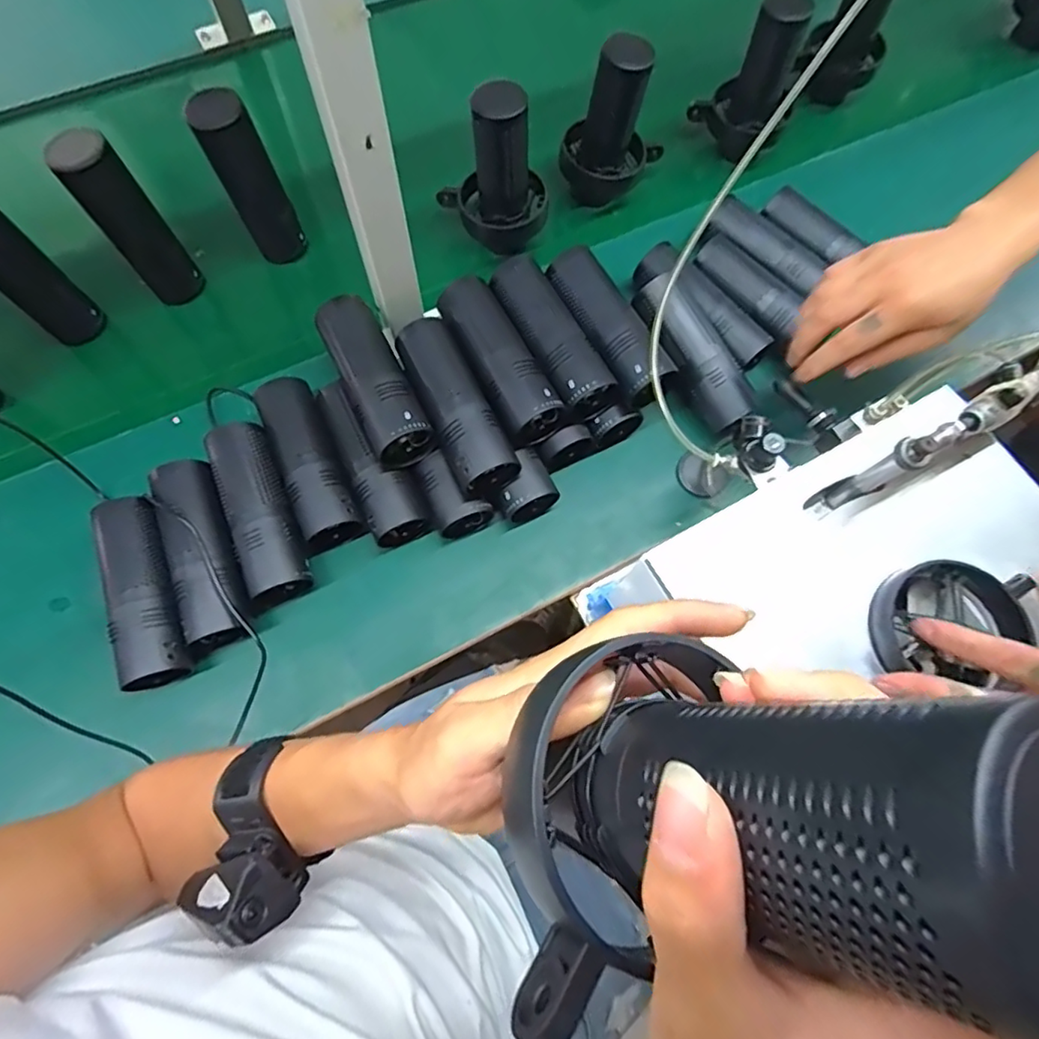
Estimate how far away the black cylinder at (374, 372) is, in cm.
53.1
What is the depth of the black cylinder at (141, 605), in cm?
51.2
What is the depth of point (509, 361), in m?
0.517
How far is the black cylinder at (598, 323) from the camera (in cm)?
55.3
